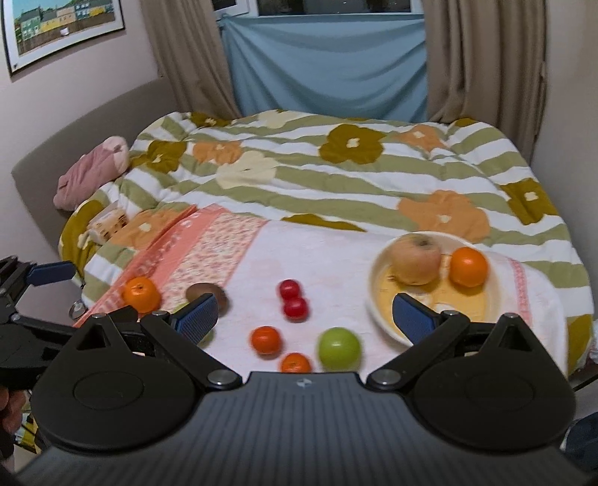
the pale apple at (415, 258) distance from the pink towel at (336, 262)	5 in
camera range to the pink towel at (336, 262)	17 in
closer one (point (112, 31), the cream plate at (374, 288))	the cream plate at (374, 288)
